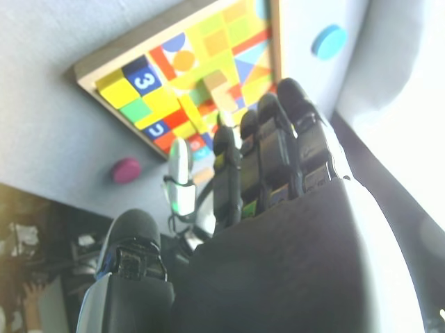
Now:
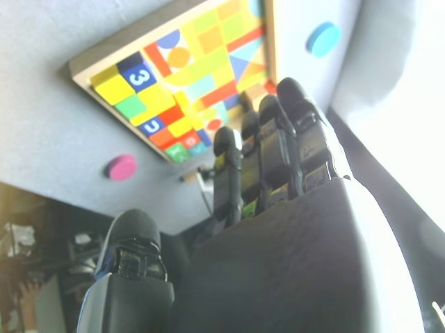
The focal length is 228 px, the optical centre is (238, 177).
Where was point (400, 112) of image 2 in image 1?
[407, 115]
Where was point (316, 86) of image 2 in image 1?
[321, 89]
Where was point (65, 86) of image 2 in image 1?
[70, 89]
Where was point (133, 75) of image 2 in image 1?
[138, 79]
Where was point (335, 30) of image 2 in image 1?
[341, 33]
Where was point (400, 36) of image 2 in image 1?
[408, 39]
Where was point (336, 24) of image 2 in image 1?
[343, 27]
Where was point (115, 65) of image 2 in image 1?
[120, 69]
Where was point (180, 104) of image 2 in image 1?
[184, 107]
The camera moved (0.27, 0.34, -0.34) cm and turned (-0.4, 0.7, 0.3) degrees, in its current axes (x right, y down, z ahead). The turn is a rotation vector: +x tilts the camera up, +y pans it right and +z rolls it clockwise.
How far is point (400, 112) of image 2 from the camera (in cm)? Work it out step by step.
Same point in image 1: (407, 115)
Lens distortion: small
Without the rotation = (407, 115) rotated by (0.4, -0.7, -0.3) degrees = (403, 113)
Disparity in x = 403 - 400 = 3 px, too small to triangulate
Depth ≈ 41.7 cm
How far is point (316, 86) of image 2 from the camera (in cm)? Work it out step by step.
Same point in image 1: (321, 89)
Lens distortion: small
Without the rotation = (321, 89) rotated by (0.4, -0.7, -0.3) degrees = (318, 87)
Disparity in x = 318 - 316 = 2 px, too small to triangulate
Depth ≈ 48.6 cm
